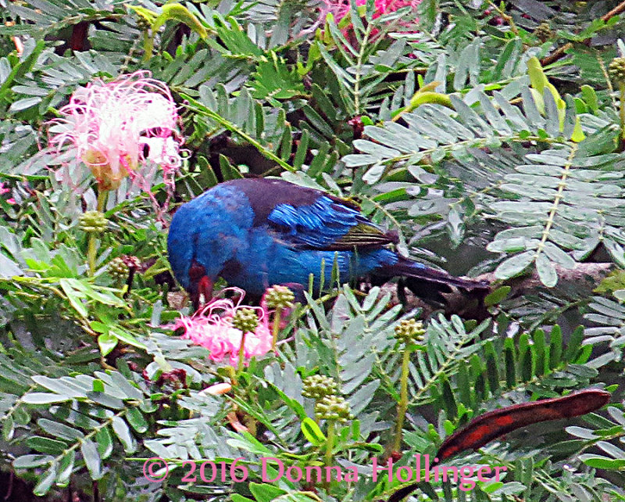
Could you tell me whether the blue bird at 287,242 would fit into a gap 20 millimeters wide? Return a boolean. False
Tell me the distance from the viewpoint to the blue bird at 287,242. ~524 millimeters
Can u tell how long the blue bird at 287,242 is ~117 millimeters
